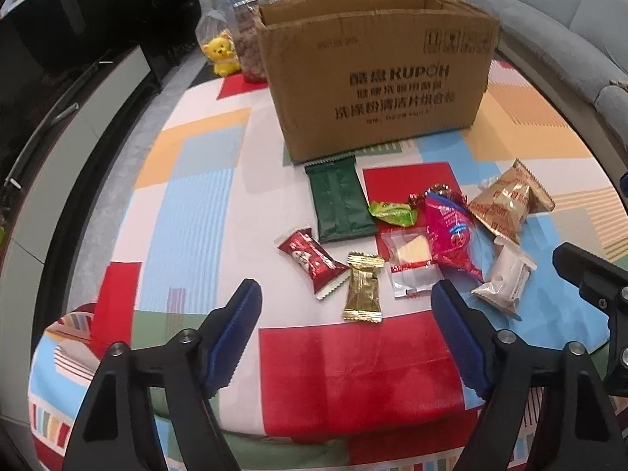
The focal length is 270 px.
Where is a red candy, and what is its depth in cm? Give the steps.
Location: (312, 259)
Opposite edges: (292, 233), (337, 288)
Apparent size = sqrt((337 - 292)^2 + (288 - 233)^2) = 71 px
Actual size: about 5.8 cm
Distance = focal length * actual size / apparent size = 270 * 5.8 / 71 = 22.1 cm
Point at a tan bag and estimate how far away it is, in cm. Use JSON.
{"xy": [507, 199], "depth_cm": 20.9}
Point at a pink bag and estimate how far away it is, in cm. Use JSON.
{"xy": [451, 233], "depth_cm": 19.6}
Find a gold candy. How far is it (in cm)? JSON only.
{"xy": [364, 286], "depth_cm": 20.0}
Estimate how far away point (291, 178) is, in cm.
27.6
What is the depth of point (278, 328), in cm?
19.4
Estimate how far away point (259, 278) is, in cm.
21.8
